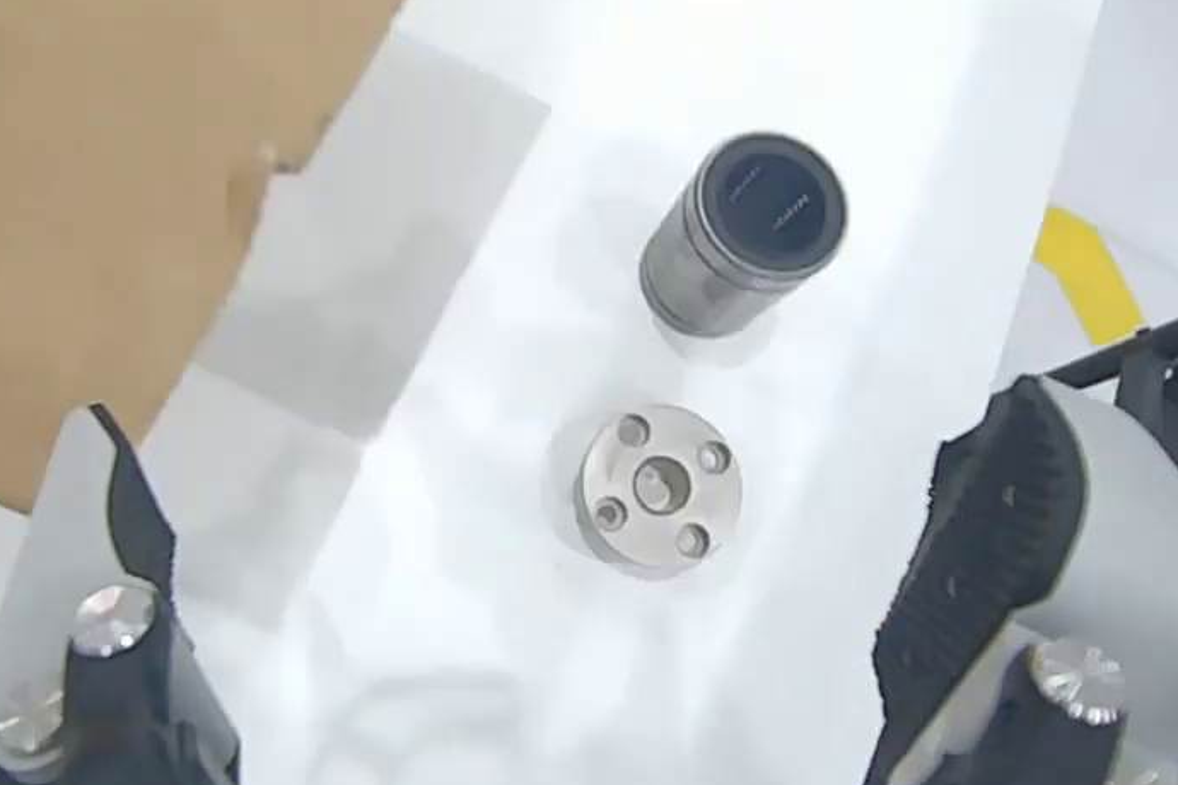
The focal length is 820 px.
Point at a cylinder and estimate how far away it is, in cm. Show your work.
Location: (750, 190)
Endpoints: (648, 298), (827, 164)
Size in the image = √((827 − 648)² + (298 − 164)²) = 224 px
Actual size ≈ 8.0 cm
Distance from the camera = focal length × actual size ÷ size in the image = 820 × 8.0 ÷ 224 = 29.3 cm
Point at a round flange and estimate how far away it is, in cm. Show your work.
Location: (658, 476)
Endpoints: (580, 467), (739, 507)
Size in the image = √((739 − 580)² + (507 − 467)²) = 164 px
Actual size ≈ 5.8 cm
Distance from the camera = focal length × actual size ÷ size in the image = 820 × 5.8 ÷ 164 = 29.0 cm
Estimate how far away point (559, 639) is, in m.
0.287
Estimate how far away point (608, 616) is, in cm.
29.0
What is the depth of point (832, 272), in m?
0.329
